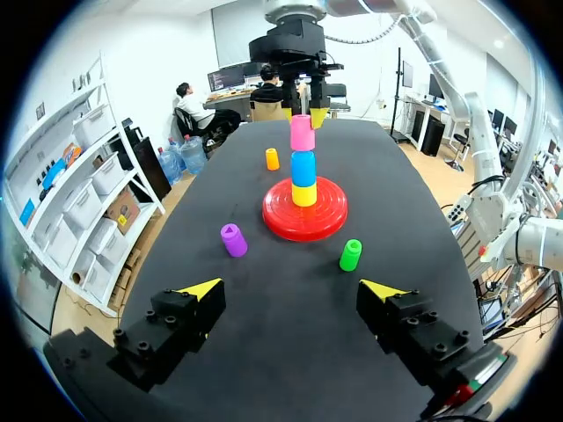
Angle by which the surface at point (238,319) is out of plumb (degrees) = 90
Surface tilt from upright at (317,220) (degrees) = 86
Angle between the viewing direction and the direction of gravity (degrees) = 46
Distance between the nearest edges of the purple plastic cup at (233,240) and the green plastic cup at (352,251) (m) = 0.16
